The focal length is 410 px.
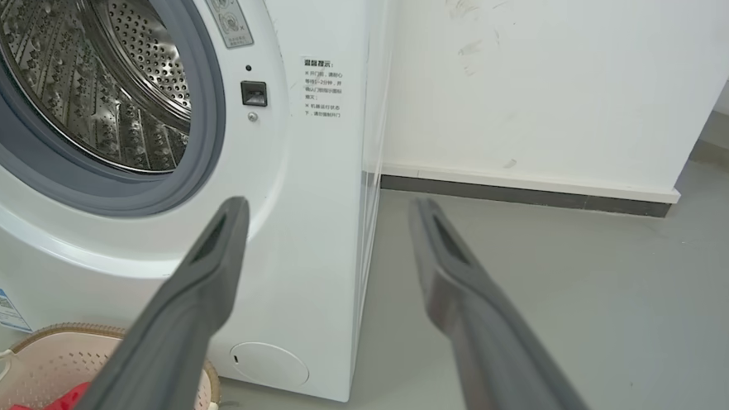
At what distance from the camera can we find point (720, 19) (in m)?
0.77

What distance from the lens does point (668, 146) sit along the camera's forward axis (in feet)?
3.02

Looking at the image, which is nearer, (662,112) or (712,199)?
(662,112)

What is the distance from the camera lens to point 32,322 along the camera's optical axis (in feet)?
1.98

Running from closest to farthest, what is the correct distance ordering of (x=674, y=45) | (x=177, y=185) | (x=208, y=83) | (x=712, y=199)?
1. (x=208, y=83)
2. (x=177, y=185)
3. (x=674, y=45)
4. (x=712, y=199)

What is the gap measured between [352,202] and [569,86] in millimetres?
704

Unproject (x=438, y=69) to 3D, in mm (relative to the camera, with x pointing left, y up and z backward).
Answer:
(-160, 298, -890)

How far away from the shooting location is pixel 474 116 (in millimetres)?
941

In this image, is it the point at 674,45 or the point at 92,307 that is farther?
the point at 674,45

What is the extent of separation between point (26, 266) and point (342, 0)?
56.1 cm

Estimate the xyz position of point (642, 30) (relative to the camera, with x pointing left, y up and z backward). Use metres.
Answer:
(-0.530, 0.335, -0.792)

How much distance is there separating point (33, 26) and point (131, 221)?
38.9cm

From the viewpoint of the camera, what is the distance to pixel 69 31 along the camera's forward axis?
2.144 ft

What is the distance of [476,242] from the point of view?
933mm

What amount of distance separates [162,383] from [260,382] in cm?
59.9

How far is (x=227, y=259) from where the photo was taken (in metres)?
0.09

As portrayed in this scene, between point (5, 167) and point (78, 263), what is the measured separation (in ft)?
0.48

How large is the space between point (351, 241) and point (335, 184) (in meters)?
0.07

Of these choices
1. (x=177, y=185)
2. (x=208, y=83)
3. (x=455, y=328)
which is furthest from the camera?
(x=177, y=185)

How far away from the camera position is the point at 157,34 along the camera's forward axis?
2.366ft

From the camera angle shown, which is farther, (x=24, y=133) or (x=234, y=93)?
(x=24, y=133)

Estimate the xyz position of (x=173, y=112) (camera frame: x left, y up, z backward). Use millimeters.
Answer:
(404, 197, -803)

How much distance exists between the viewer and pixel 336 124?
0.33 meters
